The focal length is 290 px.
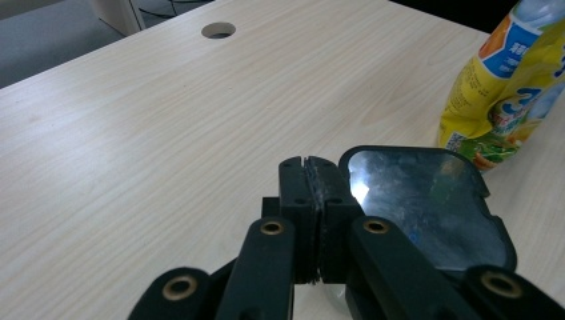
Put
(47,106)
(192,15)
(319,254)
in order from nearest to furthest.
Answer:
(319,254), (47,106), (192,15)

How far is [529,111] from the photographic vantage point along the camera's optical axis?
0.202 m

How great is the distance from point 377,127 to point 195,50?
0.255 m

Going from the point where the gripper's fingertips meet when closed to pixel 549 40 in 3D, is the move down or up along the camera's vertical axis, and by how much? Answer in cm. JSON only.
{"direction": "up", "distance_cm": 7.1}

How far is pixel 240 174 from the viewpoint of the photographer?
255 mm

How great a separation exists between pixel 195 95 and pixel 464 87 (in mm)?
256

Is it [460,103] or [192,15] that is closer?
[460,103]

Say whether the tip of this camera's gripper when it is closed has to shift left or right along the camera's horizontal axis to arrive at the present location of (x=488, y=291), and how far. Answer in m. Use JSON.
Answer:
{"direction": "right", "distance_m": 0.029}

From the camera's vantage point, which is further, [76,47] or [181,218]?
[76,47]

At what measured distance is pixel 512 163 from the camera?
0.261 meters

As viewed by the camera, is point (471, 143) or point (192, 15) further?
point (192, 15)

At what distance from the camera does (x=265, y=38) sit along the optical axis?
1.298 feet

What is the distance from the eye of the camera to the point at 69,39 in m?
1.614

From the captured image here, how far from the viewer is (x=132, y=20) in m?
1.531

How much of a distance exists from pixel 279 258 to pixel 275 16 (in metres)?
0.442

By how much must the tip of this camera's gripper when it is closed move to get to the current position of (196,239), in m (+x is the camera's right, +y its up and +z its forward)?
(-0.075, -0.052, 0.104)

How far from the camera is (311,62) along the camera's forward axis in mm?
360

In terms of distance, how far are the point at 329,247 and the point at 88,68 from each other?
396 millimetres

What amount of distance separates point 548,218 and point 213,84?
33.6 centimetres

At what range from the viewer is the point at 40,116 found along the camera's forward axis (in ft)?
0.983

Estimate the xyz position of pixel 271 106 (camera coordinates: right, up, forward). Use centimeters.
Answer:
(-1.2, 5.8, 31.0)

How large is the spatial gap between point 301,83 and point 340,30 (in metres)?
0.135

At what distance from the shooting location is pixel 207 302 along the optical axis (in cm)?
5.6

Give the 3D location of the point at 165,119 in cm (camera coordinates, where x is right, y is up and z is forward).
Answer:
(-12.1, 4.2, 29.8)

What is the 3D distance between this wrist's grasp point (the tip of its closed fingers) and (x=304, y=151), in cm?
15.9

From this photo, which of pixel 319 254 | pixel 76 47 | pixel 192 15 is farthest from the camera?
pixel 76 47

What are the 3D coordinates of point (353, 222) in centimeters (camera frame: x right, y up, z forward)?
(1.8, -1.6, 7.5)
